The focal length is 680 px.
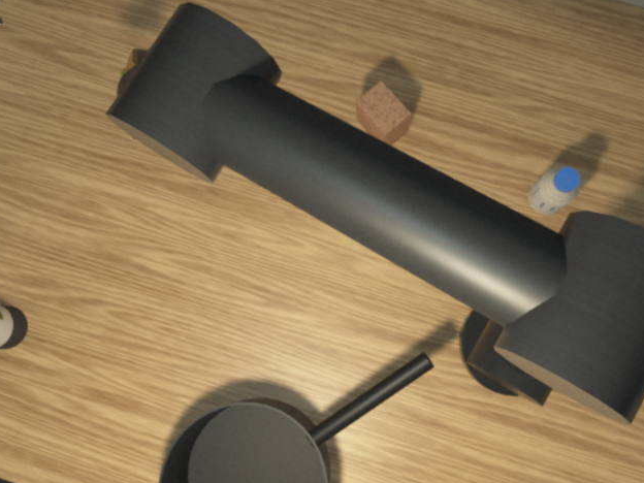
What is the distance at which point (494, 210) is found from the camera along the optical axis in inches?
18.78

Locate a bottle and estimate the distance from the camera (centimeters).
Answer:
(554, 190), 85.7 centimeters

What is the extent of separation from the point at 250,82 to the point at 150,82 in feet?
0.26

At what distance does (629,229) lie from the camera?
17.14 inches

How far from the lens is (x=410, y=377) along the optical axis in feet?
2.58

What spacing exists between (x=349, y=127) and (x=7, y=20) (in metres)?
0.76

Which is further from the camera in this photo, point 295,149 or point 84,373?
point 84,373

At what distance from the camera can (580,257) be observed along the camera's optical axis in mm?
446

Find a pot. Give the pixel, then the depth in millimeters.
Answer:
(258, 471), 914 millimeters

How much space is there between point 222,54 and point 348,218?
0.547 feet

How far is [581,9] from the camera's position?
0.99 meters

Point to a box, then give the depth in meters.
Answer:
(383, 114), 0.901 meters

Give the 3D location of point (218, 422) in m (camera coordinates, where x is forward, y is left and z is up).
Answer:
(0.927, 0.139, -0.244)

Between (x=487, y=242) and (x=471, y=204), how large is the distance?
0.03m

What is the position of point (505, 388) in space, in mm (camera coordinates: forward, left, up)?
(877, -238, -191)

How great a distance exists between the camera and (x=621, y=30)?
977mm

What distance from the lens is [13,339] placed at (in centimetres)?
94.2

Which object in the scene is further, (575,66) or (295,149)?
(575,66)

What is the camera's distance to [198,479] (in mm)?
918
